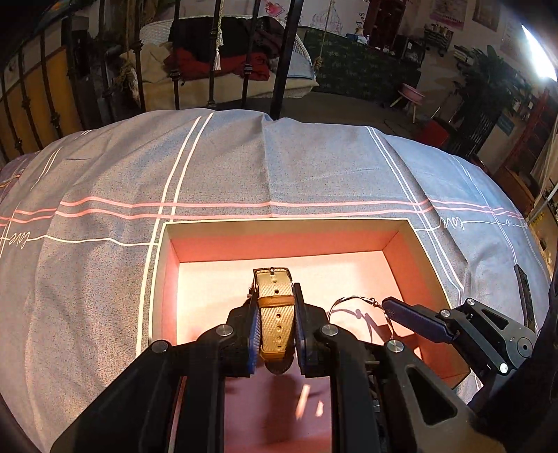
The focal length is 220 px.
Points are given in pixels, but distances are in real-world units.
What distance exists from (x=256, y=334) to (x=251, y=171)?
18.3 cm

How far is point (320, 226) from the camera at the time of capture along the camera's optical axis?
155mm

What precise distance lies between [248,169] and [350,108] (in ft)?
6.896

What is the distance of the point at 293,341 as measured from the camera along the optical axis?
0.308 ft

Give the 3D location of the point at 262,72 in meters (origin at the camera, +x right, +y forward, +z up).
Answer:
(-0.088, 0.925, 0.891)

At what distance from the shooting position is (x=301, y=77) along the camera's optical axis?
3.298 ft

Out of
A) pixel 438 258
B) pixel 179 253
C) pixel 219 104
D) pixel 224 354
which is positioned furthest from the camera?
pixel 219 104

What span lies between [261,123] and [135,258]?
24.9 centimetres

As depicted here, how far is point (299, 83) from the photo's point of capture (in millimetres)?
1019

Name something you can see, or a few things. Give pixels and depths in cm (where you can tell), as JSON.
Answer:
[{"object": "open pink-lined box", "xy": [279, 224], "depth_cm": 14.5}, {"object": "bangle", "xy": [352, 300]}, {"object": "tan strap", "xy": [273, 313], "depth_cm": 9.6}, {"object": "grey-blue cover", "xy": [244, 163], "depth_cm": 23.2}]

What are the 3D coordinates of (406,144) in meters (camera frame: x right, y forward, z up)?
(0.263, 0.357, 0.186)

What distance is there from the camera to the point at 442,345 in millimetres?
115

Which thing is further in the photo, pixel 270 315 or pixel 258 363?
pixel 258 363

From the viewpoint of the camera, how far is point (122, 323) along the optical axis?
114mm

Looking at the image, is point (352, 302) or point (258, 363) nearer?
point (258, 363)

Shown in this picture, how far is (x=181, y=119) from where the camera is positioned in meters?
0.262

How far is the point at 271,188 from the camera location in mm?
217

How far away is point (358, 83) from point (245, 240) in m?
2.641
